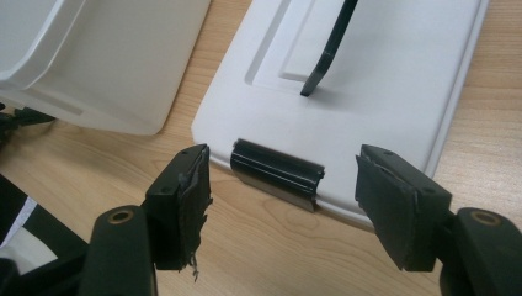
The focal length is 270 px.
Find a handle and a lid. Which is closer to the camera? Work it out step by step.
Handle: pixel (330, 49), depth ≈ 15.3 cm
Lid: pixel (394, 79), depth ≈ 17.4 cm
Compare the depths: 15.3 < 17.4
Closer to the camera: handle
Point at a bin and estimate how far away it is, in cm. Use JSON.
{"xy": [116, 61], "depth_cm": 21.7}
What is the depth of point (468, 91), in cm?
17.8
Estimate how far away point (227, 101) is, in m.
0.22
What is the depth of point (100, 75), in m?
0.21
